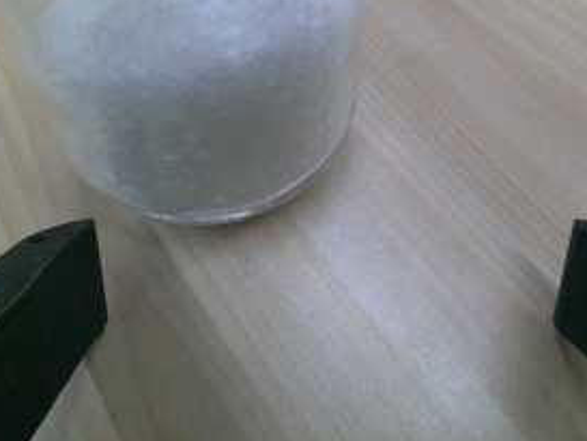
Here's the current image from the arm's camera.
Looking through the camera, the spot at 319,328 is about 12.1 cm away.
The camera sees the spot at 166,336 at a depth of 12.0 cm.
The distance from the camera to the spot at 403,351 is 11.8 cm.
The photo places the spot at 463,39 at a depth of 16.6 cm.
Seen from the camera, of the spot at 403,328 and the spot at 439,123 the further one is the spot at 439,123.
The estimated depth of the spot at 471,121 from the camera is 15.0 cm.
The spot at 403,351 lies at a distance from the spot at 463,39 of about 11.4 cm.
